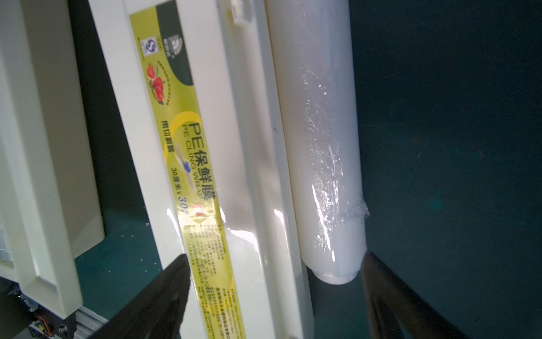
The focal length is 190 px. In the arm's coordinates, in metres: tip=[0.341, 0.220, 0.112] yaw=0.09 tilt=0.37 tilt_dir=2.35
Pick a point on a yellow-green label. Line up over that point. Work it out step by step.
Yellow-green label: pixel (155, 23)
Going straight down, the gripper lands at: (281, 240)
Offset right in the picture ≈ -0.068 m
Offset up in the picture ≈ 0.116 m
Picture right, in the arm's axes = (cos(yaw), sin(yaw)) = (cos(0.09), sin(0.09)) = (0.996, 0.090)
Picture up, in the arm's axes = (-sin(yaw), cos(yaw)) = (-0.090, 0.996)
Move = offset right × picture right + offset up × picture up = -0.068 × (0.996, 0.090) + 0.116 × (-0.090, 0.996) = (-0.078, 0.109) m
New position = tip + move = (0.341, 0.220) + (-0.078, 0.109) = (0.263, 0.329) m
Length of the move = √((-0.078)² + 0.109²) = 0.134 m
Already lined up (within 0.02 m)? 0.134 ≥ 0.02, so no
